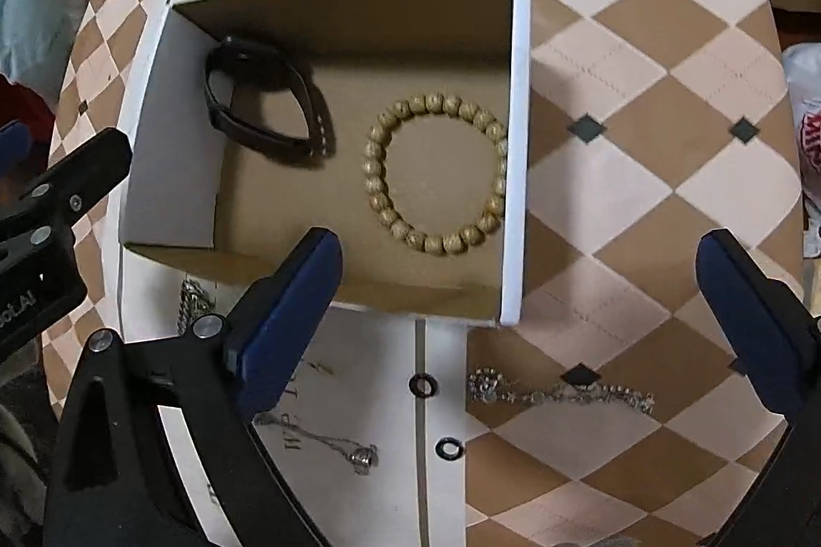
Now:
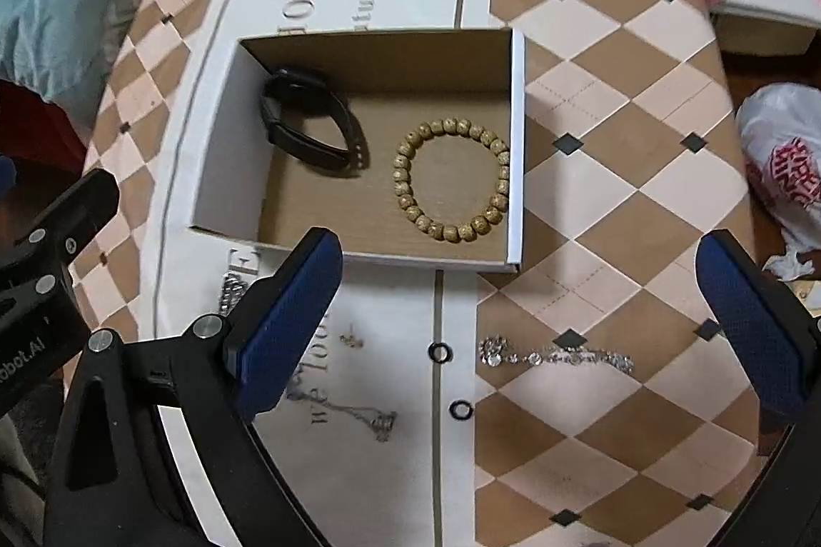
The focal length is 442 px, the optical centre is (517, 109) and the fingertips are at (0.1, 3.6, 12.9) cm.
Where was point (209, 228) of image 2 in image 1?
[143, 241]
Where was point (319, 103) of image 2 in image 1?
[277, 75]
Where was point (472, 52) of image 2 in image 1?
[464, 8]
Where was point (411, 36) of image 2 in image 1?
out of view
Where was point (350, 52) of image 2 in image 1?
[313, 11]
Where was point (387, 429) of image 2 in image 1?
[367, 463]
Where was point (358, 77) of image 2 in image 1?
[323, 41]
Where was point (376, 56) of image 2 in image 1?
[345, 14]
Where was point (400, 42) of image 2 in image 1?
out of view
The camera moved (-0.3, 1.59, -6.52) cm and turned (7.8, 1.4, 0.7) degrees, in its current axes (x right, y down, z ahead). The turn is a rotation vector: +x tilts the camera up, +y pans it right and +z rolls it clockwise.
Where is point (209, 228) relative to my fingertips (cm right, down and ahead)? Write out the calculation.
Same point in image 1: (143, 241)
Lens distortion: too large to triangulate
Depth ≈ 19.7 cm
Right of the camera ≈ -17.3 cm
Down from the camera ≈ 6.7 cm
From the fingertips = (right, down, depth) − fingertips = (-17.3, 6.7, 19.7) − (0.1, 3.6, 12.9) = (-17.4, 3.1, 6.8) cm
Is that point where the fingertips would close? no
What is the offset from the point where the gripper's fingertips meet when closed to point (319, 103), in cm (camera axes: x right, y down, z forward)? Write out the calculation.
Same point in image 1: (277, 75)
Lens distortion: too large to triangulate
Depth ≈ 27.8 cm
Right of the camera ≈ -13.4 cm
Down from the camera ≈ -0.4 cm
From the fingertips = (right, down, depth) − fingertips = (-13.4, -0.4, 27.8) − (0.1, 3.6, 12.9) = (-13.5, -4.0, 14.9) cm
Is that point where the fingertips would close? no
